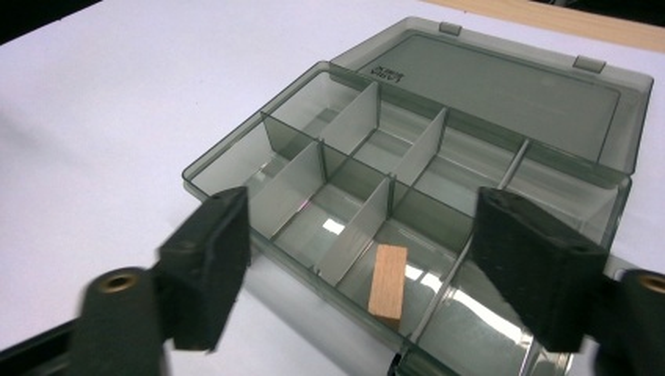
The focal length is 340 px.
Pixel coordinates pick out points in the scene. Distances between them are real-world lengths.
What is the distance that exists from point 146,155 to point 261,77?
0.120m

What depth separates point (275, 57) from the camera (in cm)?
32.8

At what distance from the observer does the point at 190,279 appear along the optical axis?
6.4cm

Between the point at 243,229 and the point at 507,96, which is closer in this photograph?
the point at 243,229

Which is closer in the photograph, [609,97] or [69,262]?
[69,262]

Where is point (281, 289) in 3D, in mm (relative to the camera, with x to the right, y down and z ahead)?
(-27, 55, 188)

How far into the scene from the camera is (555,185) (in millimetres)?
206

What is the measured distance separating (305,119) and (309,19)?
0.568 ft

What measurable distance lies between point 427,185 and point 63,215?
0.246 m

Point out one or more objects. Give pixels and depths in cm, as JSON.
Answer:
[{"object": "small wooden block", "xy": [388, 284], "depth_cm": 15.3}, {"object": "box", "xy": [236, 148], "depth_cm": 21.1}]

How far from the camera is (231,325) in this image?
0.178 m

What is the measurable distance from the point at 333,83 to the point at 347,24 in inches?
5.56

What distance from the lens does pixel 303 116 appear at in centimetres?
25.2

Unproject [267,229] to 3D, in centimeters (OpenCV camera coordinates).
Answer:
(-3.7, 2.3, 19.6)

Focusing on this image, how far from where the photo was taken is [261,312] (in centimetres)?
18.1

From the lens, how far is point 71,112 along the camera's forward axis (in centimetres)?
29.9

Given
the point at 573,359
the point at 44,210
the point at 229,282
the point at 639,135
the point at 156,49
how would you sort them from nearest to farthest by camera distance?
1. the point at 229,282
2. the point at 573,359
3. the point at 639,135
4. the point at 44,210
5. the point at 156,49

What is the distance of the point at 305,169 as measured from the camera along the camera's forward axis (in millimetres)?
198
